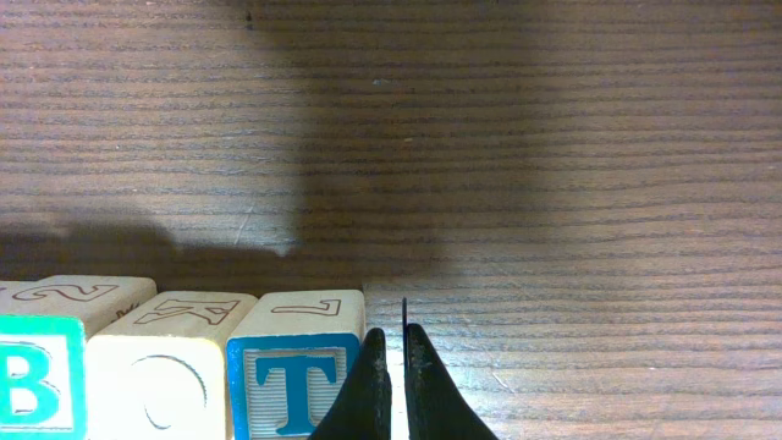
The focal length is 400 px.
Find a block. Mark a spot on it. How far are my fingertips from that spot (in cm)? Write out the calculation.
Where the fingertips would meet: pixel (386, 364), depth ≈ 9.5 cm
Block: pixel (155, 355), depth ≈ 8.4 cm
Ahead = object depth - fingertip depth = 8.4 - 9.5 = -1.1 cm
Right of the fingertips ≈ -4.9 cm
Down from the fingertips ≈ -0.6 cm
Straight-line distance = √(ahead² + right² + down²) = √((-1.1)² + (-4.9)² + (-0.6)²) = 5.1 cm
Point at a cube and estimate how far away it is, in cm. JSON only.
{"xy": [61, 307], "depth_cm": 8.8}
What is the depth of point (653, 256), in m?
0.12
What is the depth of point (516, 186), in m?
0.11
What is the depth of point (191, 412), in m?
0.09
